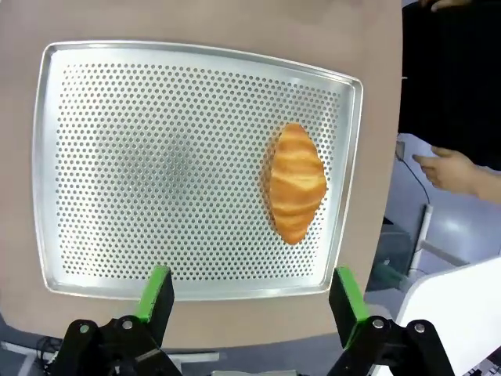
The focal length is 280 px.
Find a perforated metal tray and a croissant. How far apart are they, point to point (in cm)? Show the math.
Perforated metal tray: at (155, 133), depth ≈ 30.3 cm
Croissant: at (298, 184), depth ≈ 30.7 cm
Difference across the image ≈ 17.0 cm
Depth difference = 30.7 - 30.3 = 0.4 cm
Total distance = √(difference across the image² + depth difference²) = √(17.0² + 0.4²) = 17.0 cm
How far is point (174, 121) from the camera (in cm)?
30.3
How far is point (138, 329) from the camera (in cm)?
8.8
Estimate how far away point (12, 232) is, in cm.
27.4
